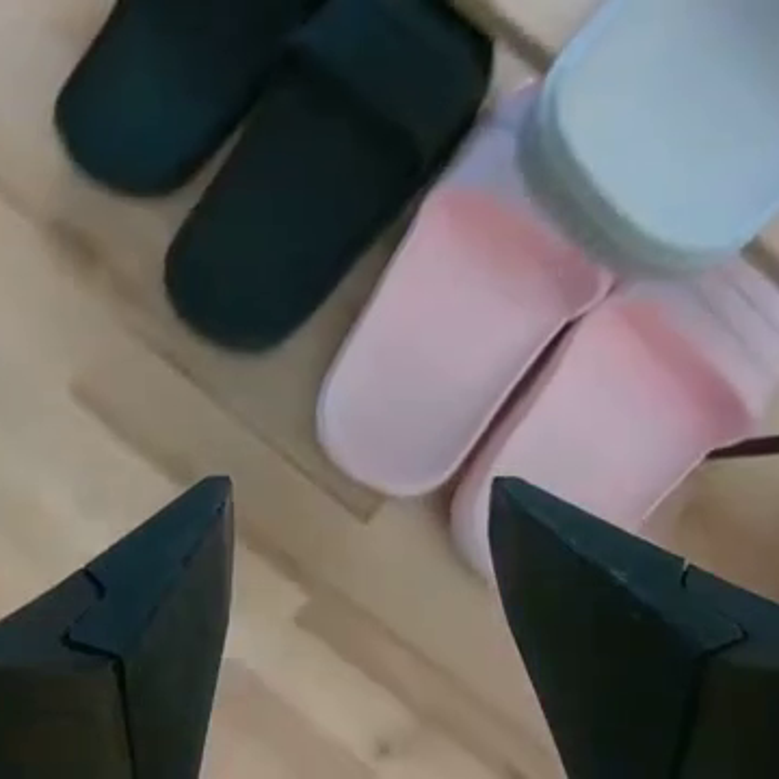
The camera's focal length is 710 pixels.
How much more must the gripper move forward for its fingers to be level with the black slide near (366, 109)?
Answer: 10.3 in
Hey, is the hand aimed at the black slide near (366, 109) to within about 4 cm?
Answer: no
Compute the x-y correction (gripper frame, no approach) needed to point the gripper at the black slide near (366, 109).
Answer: 0.5 in right, 2.5 in up
